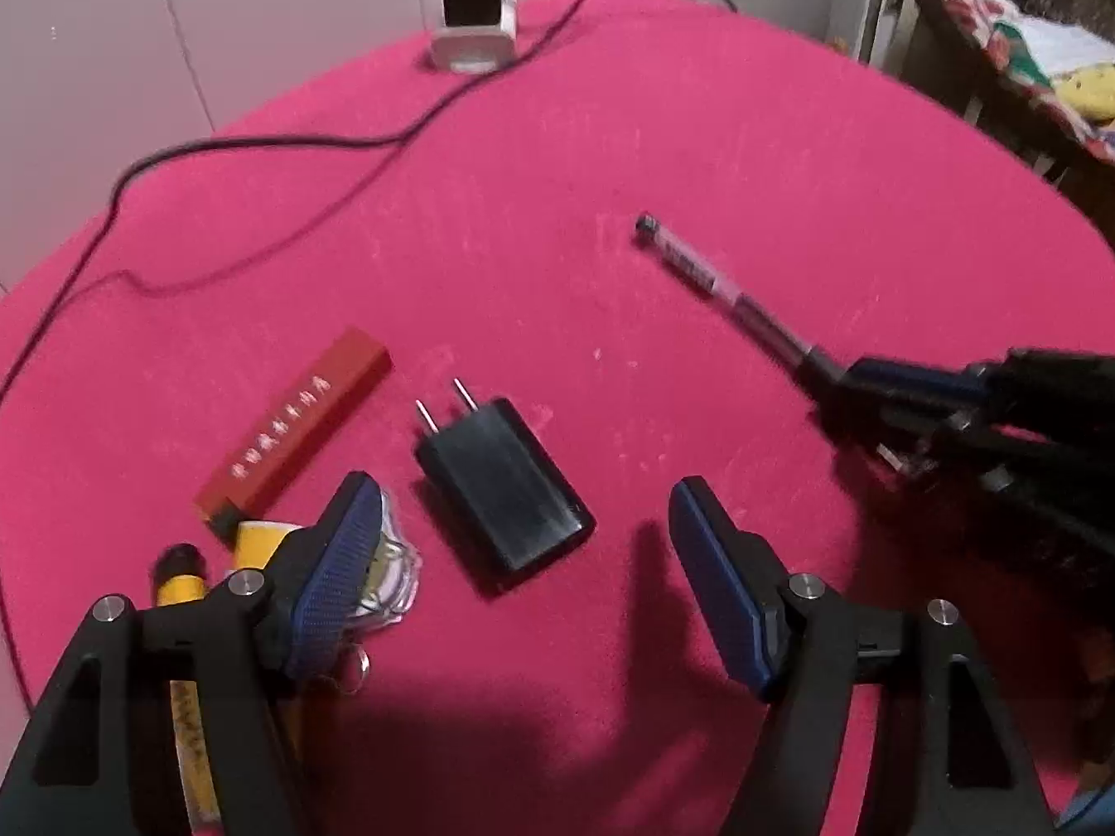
If the black charger plug were picked up and set down at the yellow cylinder, which way would it have moved across the image: left or right?

Left.

Which way across the photo must the red box near column 297, row 432 be dragged so that it reaches the black charger plug? Answer right or left.

Right.

Answer down or up: on screen, which way is the red box near column 297, row 432 from the yellow cylinder?

Up.

